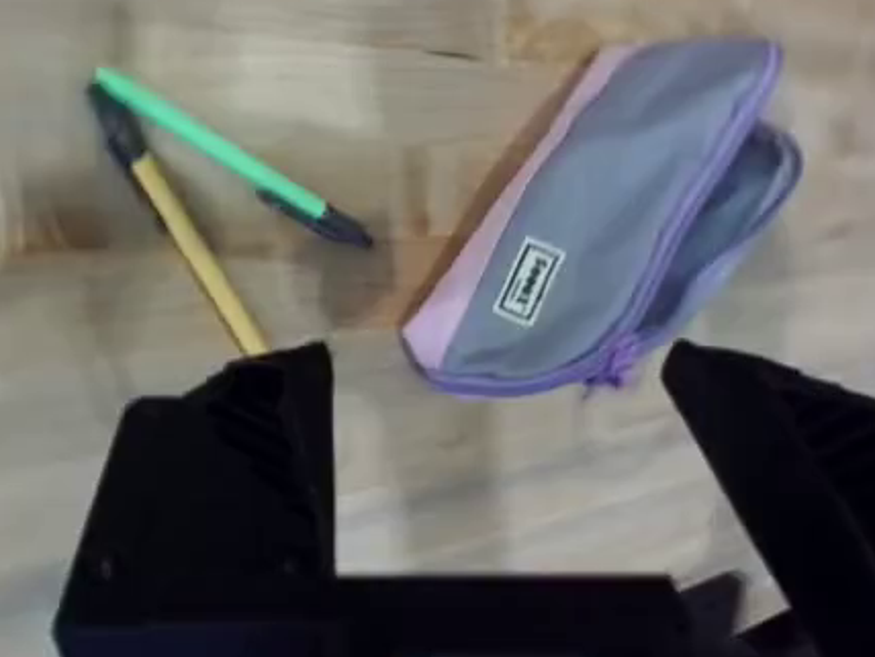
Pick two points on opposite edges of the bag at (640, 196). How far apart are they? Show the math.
True span ≈ 21.5 cm
Edge pixels: (498, 396), (754, 38)
Span in pixels = √((754 - 498)² + (396 - 38)²) = 440 px
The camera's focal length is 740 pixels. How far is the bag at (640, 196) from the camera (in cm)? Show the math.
Depth = focal length · true span / span in pixels = 740 · 21.5 / 440 = 36.2 cm
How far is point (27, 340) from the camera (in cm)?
30.1
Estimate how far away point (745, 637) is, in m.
0.66
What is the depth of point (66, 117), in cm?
29.1
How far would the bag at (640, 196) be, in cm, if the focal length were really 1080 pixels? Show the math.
Depth = focal length · true span / span in pixels = 1080 · 21.5 / 440 = 52.8 cm
